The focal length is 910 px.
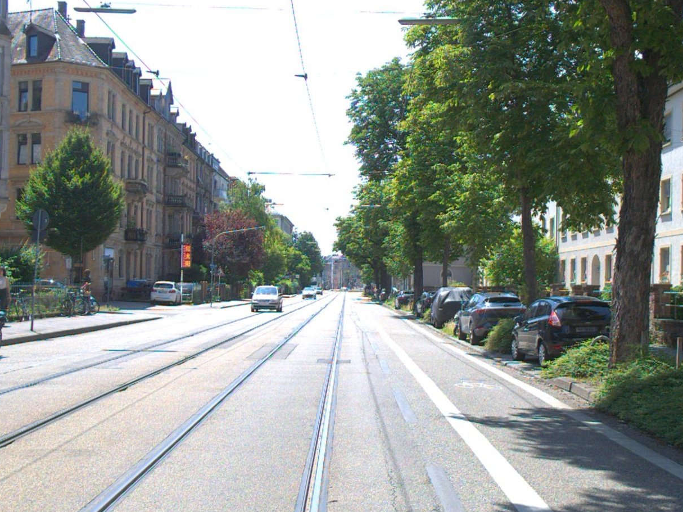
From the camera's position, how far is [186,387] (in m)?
13.3

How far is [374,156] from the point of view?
5616cm

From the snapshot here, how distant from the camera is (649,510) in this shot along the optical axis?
6455mm

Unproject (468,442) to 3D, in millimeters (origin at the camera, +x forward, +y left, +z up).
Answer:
(8851, -1245, -1747)

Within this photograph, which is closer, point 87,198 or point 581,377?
point 581,377

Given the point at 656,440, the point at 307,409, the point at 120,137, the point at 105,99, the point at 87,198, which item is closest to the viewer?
the point at 656,440

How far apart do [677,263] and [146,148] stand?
49.6 metres

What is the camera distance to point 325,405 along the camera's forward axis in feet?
38.9

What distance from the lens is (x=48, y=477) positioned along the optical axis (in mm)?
6896

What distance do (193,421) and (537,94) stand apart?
14493mm

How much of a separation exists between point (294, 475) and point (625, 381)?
20.7 ft

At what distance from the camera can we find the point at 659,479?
298 inches

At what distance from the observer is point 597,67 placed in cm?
1715

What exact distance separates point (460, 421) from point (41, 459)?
4.79 meters

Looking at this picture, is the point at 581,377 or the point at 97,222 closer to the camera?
the point at 581,377

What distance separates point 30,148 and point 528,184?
46.9 m

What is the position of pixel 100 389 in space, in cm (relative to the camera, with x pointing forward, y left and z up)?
(1287, 342, -180)

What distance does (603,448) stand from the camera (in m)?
9.06

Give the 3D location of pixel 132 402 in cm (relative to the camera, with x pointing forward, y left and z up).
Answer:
(1148, 265, -177)

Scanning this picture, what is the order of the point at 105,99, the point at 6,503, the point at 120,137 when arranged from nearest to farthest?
the point at 6,503 < the point at 105,99 < the point at 120,137

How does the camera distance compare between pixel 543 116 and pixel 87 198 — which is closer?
pixel 543 116

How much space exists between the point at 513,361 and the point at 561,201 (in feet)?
12.6

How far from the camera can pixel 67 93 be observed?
62317 millimetres
